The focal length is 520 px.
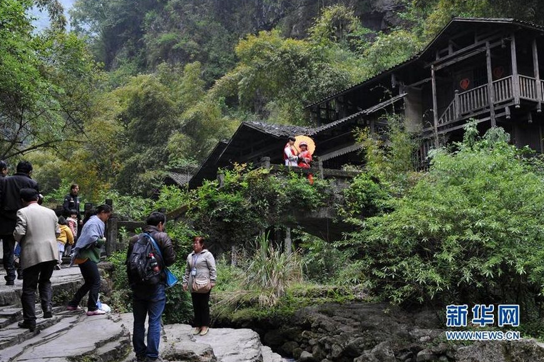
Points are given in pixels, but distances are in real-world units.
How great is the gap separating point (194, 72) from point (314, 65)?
34.2 feet

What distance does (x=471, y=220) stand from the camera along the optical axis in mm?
10327

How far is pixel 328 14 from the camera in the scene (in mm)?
34504

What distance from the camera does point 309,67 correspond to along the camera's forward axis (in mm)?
27954

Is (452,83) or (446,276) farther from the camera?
(452,83)

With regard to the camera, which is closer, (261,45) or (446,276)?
(446,276)

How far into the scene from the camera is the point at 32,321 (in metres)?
6.25

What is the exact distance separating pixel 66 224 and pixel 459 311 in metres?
8.01

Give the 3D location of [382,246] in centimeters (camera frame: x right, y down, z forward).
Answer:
(239, 141, 1130)

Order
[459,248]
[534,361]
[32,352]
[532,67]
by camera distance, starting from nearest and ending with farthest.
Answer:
[32,352] → [534,361] → [459,248] → [532,67]

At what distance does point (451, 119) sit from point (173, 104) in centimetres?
1685

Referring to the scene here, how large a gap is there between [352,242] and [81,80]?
11909mm

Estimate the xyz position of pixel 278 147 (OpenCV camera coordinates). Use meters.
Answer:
(0.25, -1.33, 20.86)

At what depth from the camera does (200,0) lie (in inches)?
1857

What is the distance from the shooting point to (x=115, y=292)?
34.0 ft

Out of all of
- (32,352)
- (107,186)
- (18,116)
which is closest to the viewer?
(32,352)

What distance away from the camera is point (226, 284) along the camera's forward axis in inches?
541

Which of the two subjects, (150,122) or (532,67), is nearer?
(532,67)

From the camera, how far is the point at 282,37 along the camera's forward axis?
128 feet

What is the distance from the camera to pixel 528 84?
1756cm

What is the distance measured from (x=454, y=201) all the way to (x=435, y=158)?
1498mm

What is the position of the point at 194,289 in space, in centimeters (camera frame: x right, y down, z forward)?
(-128, 178, 854)

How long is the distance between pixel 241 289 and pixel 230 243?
1.16m
